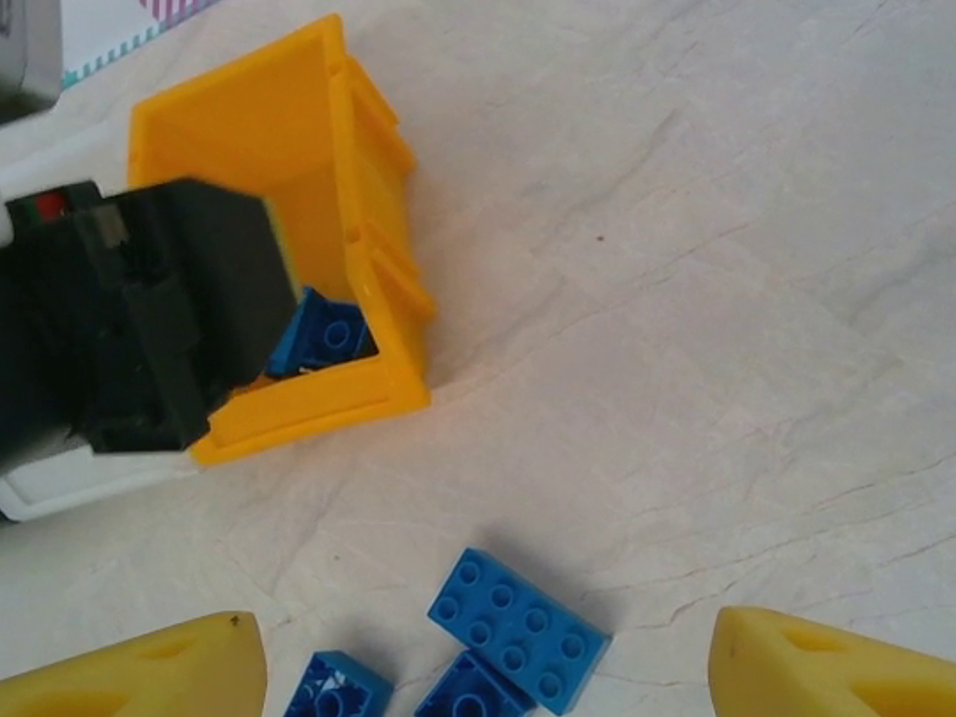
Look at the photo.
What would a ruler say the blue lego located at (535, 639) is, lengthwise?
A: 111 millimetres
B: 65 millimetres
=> B
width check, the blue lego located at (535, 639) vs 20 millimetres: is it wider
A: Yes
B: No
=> A
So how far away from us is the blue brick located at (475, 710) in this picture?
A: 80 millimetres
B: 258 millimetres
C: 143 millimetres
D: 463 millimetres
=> B
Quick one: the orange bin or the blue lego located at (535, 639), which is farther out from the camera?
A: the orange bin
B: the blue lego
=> A
